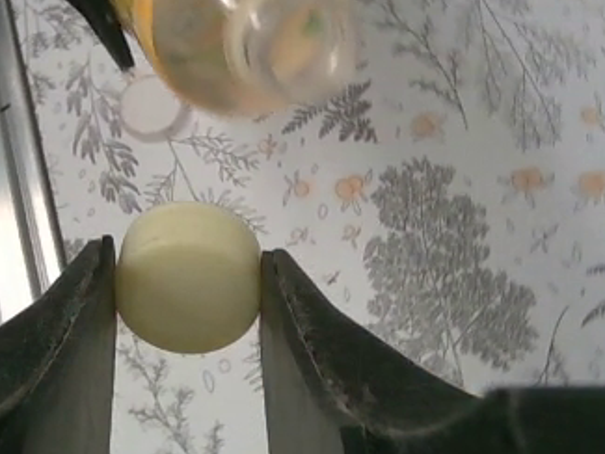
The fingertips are 24.9 cm off the tabletop.
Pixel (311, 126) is 0.0 cm above the tabletop.
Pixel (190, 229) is 26.0 cm above the tabletop.
